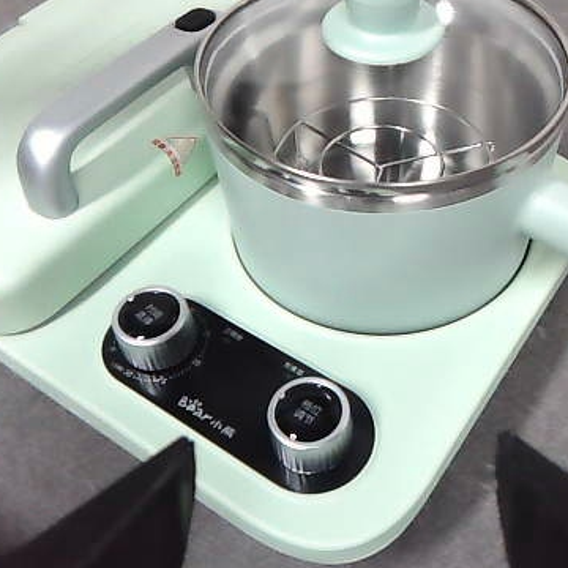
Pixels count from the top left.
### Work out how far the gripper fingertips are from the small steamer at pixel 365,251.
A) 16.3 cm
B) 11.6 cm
A

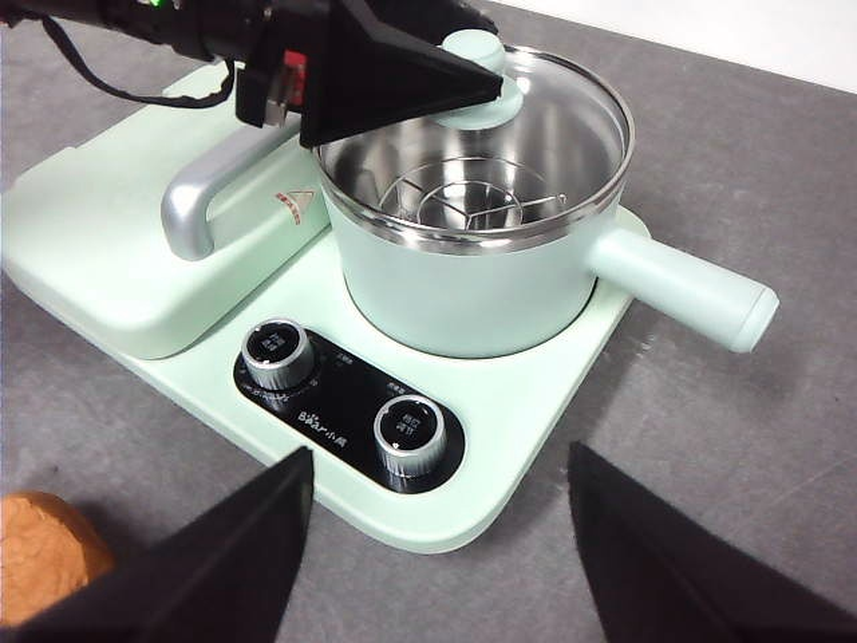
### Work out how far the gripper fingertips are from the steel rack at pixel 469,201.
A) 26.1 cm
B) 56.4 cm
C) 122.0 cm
A

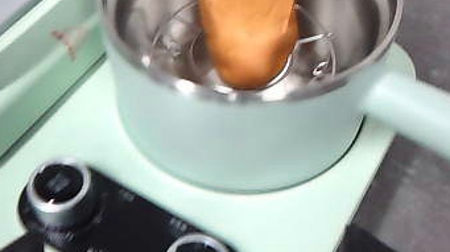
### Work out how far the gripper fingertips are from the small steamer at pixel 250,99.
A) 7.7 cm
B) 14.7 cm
B

